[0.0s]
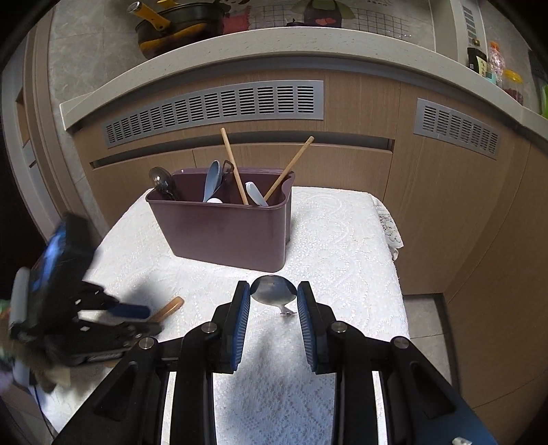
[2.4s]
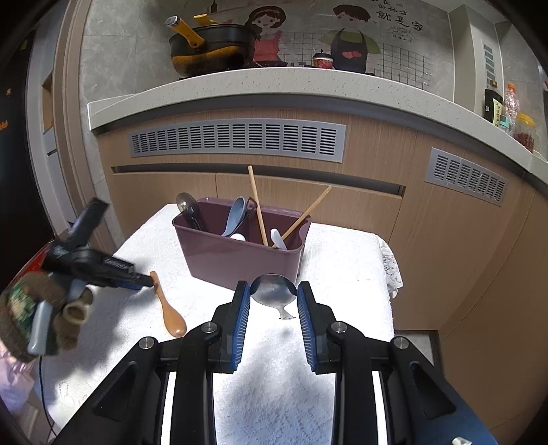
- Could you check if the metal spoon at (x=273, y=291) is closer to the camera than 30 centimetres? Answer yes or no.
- Yes
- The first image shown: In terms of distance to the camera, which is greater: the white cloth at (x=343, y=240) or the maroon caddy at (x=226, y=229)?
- Between the maroon caddy at (x=226, y=229) and the white cloth at (x=343, y=240), the one that lies farther from the camera is the white cloth.
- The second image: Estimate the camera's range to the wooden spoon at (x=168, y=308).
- Judging by eye, the wooden spoon at (x=168, y=308) is 26.8 centimetres from the camera.
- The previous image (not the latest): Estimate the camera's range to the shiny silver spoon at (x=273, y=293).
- Measured from the camera, the shiny silver spoon at (x=273, y=293) is 12.4 centimetres away.
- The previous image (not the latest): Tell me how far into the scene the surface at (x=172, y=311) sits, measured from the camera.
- The z-distance from the camera to the surface at (x=172, y=311) is 22.6 centimetres.
